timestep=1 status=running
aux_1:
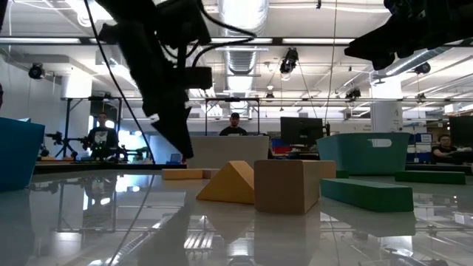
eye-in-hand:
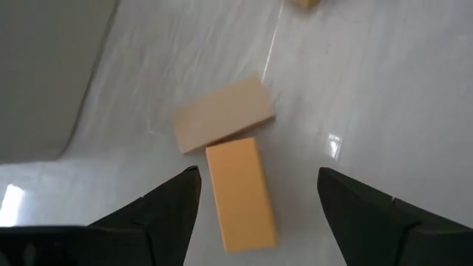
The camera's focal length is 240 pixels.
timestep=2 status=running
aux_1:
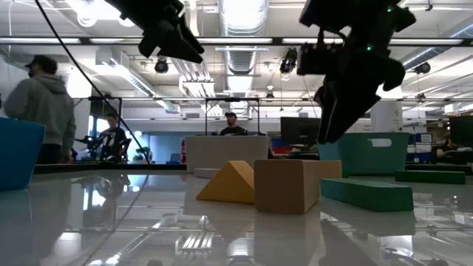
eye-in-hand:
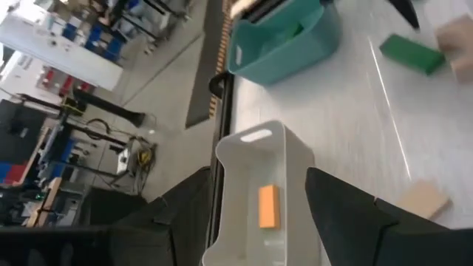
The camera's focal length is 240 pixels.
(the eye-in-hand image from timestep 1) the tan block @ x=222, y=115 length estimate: 6.2 cm
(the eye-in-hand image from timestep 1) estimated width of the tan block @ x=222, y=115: 2.9 cm
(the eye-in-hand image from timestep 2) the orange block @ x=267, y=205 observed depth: 36.2 cm
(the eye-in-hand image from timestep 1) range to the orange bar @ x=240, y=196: 13.5 cm
